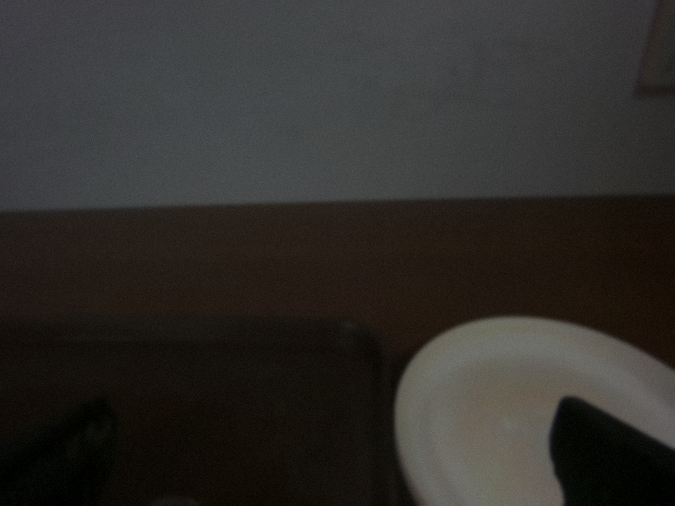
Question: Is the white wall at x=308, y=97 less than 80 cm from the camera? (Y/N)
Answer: Y.

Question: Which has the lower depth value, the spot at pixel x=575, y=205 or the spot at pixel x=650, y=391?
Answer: The spot at pixel x=650, y=391.

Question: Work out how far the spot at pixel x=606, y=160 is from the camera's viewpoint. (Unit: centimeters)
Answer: 59.0 cm.

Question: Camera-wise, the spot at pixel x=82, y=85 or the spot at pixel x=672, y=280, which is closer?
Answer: The spot at pixel x=672, y=280.

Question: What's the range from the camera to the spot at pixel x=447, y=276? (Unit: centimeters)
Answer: 45.6 cm.

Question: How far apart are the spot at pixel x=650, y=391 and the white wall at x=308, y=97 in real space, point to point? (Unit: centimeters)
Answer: 45.7 cm.

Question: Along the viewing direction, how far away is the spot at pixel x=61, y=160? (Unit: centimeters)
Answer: 61.4 cm.

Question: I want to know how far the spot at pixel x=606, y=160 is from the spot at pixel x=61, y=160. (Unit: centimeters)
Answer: 72.6 cm.

